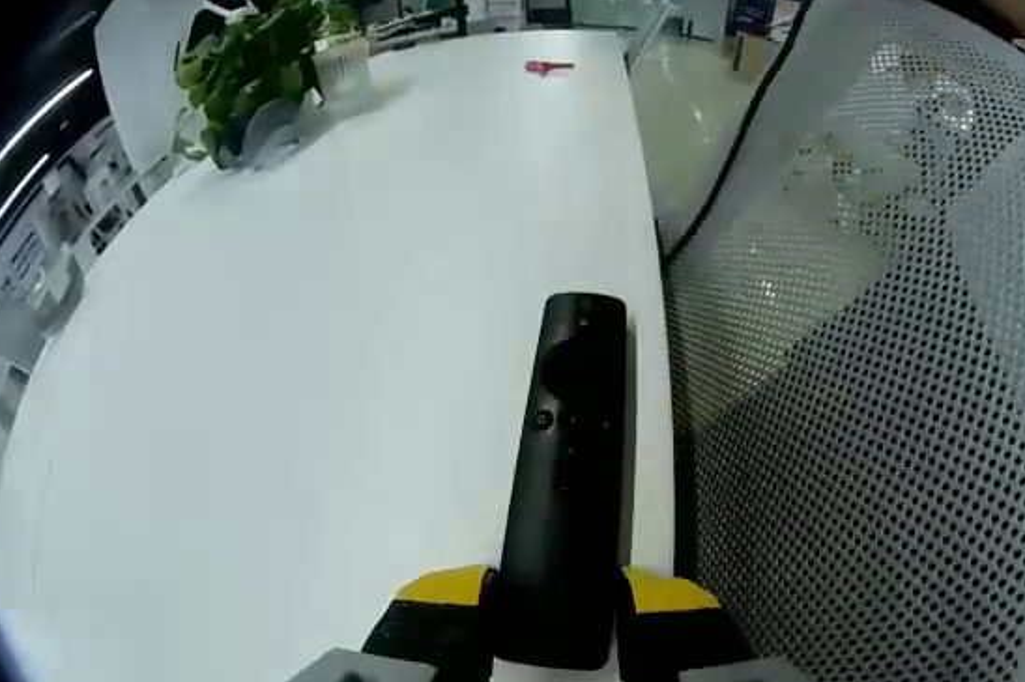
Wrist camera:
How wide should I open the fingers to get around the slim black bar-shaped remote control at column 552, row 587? Somewhere near 3.4 cm.
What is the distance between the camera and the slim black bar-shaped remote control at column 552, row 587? The slim black bar-shaped remote control at column 552, row 587 sits about 10.2 cm away.
